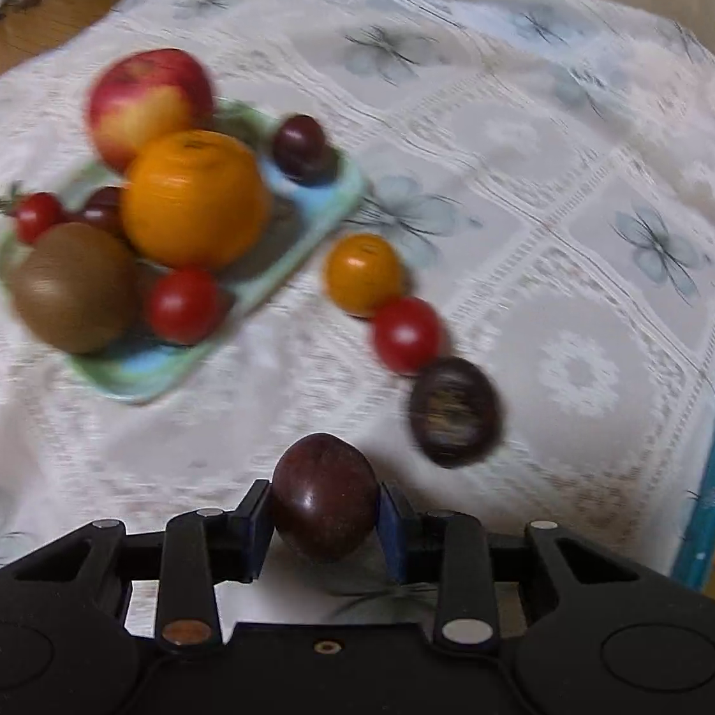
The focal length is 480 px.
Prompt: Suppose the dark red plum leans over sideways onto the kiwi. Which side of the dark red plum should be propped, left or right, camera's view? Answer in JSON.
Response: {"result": "left"}

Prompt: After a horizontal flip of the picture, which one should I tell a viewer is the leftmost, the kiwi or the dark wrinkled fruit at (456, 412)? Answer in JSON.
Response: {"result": "the dark wrinkled fruit"}

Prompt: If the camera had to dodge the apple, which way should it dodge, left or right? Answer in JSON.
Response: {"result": "right"}

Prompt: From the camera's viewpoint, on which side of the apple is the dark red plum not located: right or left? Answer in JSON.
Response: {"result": "left"}

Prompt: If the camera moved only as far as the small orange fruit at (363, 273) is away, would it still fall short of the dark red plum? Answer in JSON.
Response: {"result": "no"}

